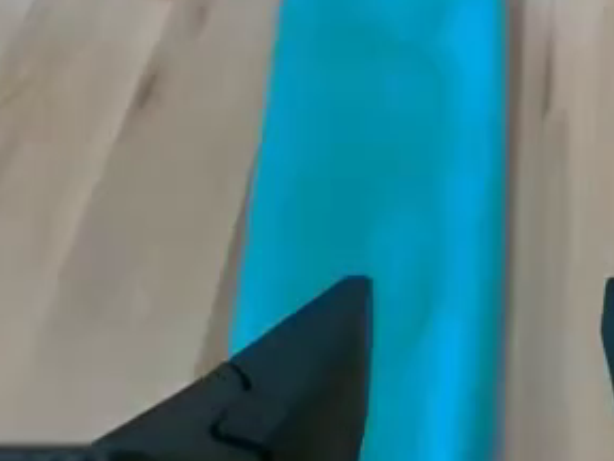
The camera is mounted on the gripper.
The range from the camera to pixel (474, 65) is 253 millimeters.
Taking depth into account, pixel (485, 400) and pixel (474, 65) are 126 millimeters apart.
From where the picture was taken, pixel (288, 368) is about 74 millimeters away.
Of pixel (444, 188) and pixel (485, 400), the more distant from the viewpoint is pixel (444, 188).
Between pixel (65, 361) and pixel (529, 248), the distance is 141 millimeters.
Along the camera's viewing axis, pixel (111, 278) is 214 millimeters out.
